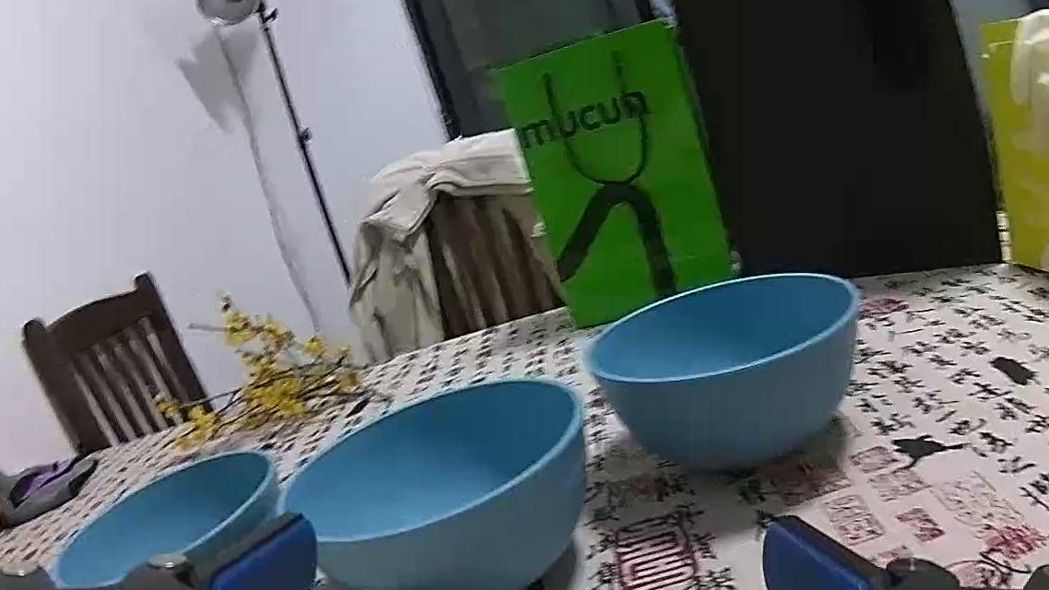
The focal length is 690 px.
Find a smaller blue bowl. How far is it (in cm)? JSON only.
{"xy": [194, 510], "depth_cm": 40.0}
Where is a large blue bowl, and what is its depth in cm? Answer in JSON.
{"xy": [722, 377], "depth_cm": 28.8}
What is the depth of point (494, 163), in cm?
134.4
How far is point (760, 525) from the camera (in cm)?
29.6
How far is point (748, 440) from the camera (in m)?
0.307
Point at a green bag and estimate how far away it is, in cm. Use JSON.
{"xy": [604, 119], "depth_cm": 61.7}
